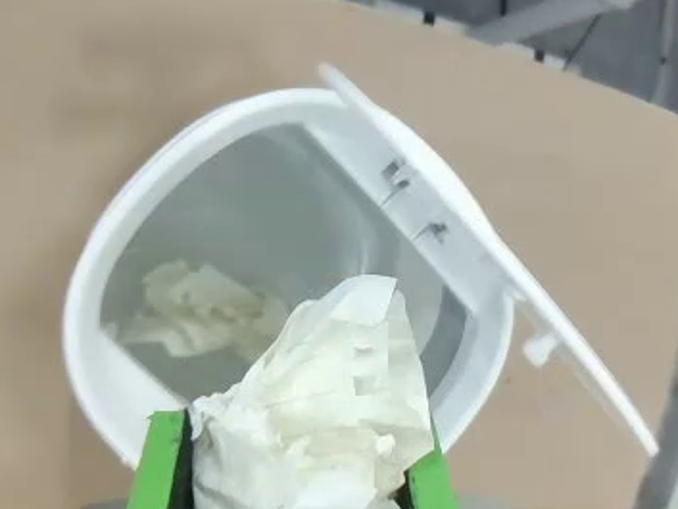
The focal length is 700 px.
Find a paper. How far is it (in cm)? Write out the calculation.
Location: (308, 446)
Edge pixels: (194, 453), (423, 453)
Apparent size = 423 − 194 = 229 px
Real size ≈ 4.5 cm
Distance = focal length × real size ÷ apparent size = 700 × 4.5 ÷ 229 = 13.8 cm
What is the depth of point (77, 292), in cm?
18.5
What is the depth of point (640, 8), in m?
1.380
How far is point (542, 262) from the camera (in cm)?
38.6
